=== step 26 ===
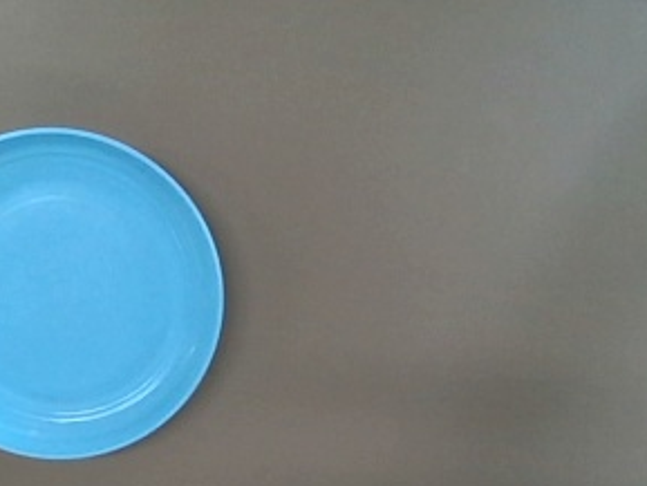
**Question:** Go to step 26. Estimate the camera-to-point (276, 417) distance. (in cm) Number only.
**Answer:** 54.8

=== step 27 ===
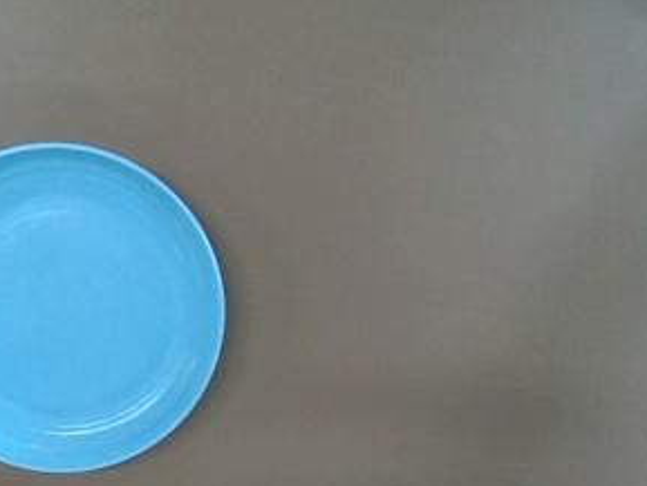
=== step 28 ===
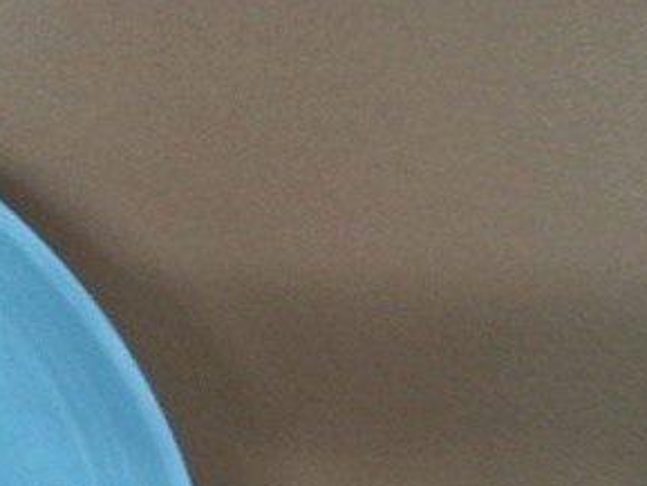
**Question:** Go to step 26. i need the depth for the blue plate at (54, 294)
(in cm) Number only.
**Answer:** 51.6

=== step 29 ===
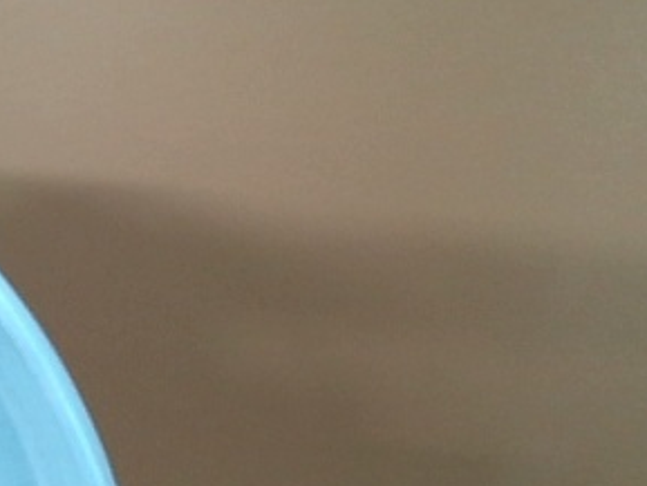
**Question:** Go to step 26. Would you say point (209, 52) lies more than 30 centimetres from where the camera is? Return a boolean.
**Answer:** true

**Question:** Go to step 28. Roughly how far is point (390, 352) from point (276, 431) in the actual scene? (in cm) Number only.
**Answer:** 2.6

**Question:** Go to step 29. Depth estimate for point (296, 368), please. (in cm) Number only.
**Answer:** 32.4

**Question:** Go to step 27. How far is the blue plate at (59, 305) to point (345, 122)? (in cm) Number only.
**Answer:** 20.7

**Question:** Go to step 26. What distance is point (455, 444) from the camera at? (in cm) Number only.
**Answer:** 56.8

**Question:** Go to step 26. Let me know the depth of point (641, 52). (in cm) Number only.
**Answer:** 56.0

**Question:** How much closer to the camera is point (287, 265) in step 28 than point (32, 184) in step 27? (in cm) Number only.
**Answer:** 34.8

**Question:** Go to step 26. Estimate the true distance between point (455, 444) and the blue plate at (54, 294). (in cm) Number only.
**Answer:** 27.3

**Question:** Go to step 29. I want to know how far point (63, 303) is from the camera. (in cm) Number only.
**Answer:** 30.9

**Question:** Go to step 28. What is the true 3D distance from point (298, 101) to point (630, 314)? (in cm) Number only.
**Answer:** 7.3

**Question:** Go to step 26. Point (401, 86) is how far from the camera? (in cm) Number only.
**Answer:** 53.9

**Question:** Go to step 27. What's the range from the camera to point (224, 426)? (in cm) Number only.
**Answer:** 54.3

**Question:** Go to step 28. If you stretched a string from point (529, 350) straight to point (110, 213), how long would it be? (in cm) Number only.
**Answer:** 8.1

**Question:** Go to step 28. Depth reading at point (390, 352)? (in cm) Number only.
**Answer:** 16.3

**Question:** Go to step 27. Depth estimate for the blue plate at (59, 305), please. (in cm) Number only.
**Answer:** 51.8

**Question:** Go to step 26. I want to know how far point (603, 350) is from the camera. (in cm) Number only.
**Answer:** 57.7

